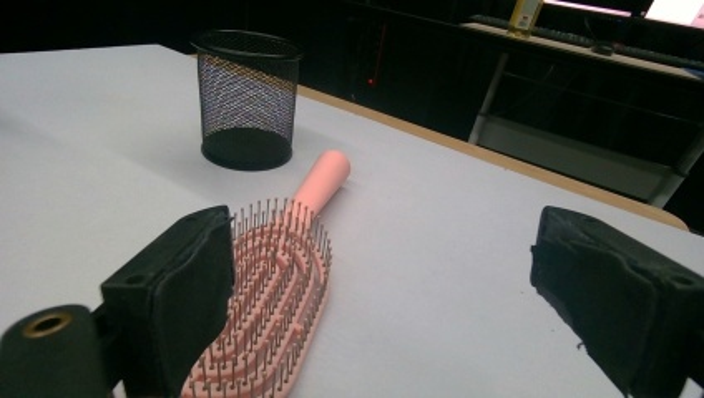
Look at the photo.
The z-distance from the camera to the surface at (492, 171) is 40 centimeters.
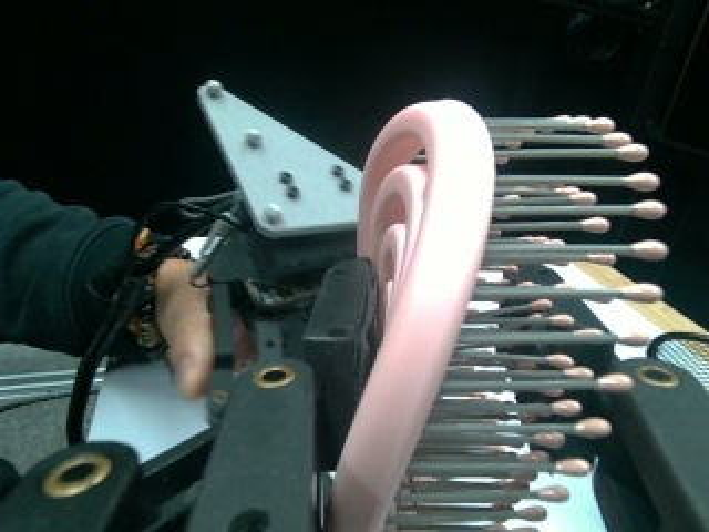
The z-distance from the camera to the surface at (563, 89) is 127 centimeters.
